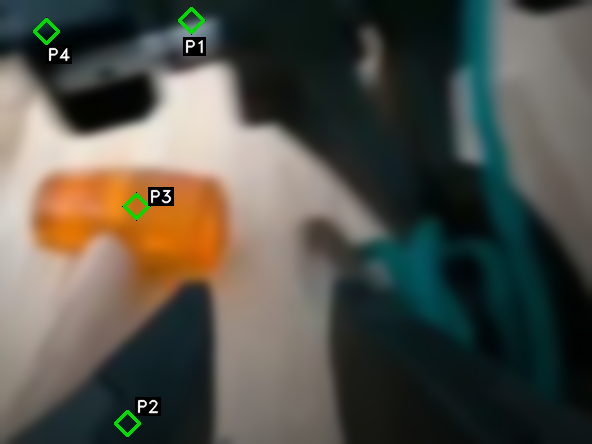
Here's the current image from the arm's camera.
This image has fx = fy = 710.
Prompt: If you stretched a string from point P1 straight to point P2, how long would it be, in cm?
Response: approx. 15.2 centimetres

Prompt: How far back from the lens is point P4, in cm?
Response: approx. 17.6 centimetres

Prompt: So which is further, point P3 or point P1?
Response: point P3

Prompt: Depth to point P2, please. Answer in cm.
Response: approx. 6.2 centimetres

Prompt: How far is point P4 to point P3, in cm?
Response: approx. 17.8 centimetres

